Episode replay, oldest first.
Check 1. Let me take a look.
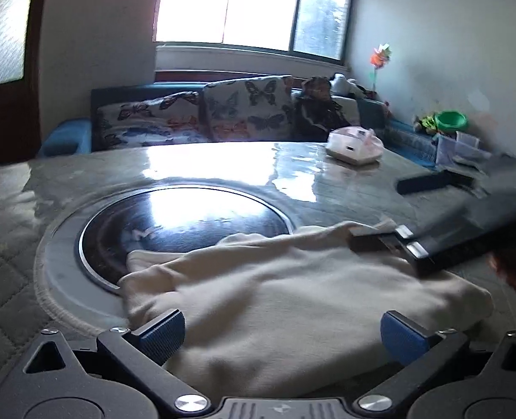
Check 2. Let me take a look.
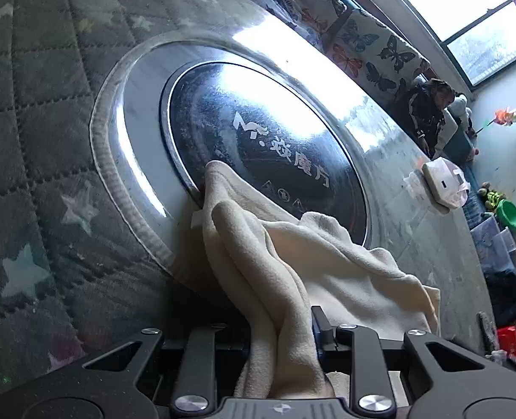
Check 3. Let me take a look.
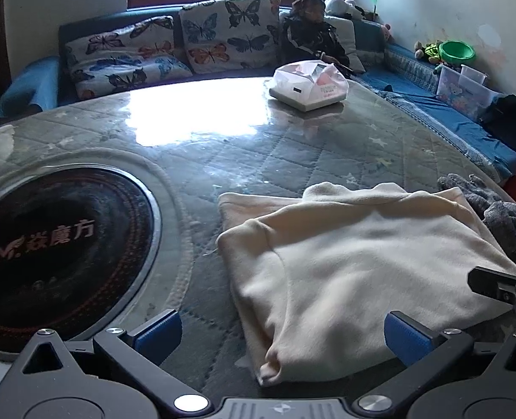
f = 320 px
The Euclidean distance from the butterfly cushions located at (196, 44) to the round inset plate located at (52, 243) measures 1.65 m.
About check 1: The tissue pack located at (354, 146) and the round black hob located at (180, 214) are 0.40 m apart.
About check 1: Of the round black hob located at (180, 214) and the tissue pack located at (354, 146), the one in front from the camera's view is the round black hob.
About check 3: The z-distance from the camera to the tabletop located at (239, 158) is 0.36 m.
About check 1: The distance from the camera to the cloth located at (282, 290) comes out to 0.21 m.
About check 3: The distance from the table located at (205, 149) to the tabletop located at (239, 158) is 0.04 m.
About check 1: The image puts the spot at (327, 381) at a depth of 0.15 m.
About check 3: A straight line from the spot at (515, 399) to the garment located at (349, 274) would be 0.17 m long.
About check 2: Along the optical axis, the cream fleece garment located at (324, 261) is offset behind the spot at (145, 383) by 0.12 m.
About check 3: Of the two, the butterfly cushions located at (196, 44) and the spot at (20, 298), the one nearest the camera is the spot at (20, 298).
